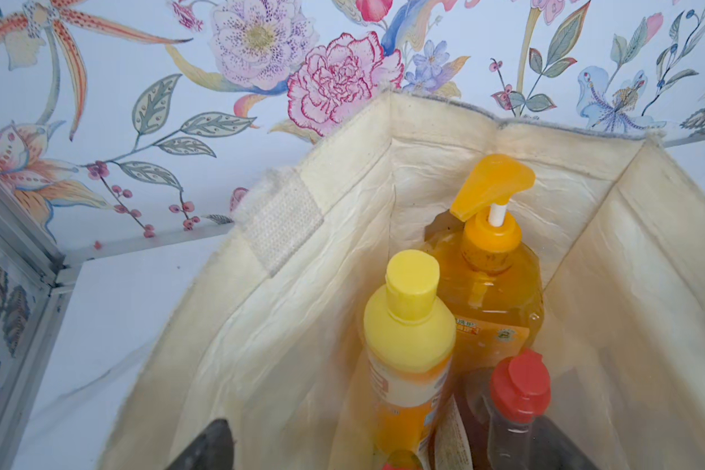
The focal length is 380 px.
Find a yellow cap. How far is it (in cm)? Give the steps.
Pixel: (412, 277)
Edge pixels: (386, 285), (437, 285)
Apparent size = 437 - 386 = 51 px
Physical size ≈ 2.5 cm
Depth = focal length * physical size / apparent size = 380 * 2.5 / 51 = 18.6 cm
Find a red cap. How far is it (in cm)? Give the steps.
Pixel: (521, 376)
Edge pixels: (493, 400), (549, 377)
Apparent size = sqrt((549 - 493)^2 + (400 - 377)^2) = 61 px
Physical size ≈ 3.0 cm
Depth = focal length * physical size / apparent size = 380 * 3.0 / 61 = 18.7 cm
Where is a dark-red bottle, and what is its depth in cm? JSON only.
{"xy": [480, 449], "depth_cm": 22.6}
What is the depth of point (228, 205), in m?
0.556
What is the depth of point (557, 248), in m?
0.251
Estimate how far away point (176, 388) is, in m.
0.135
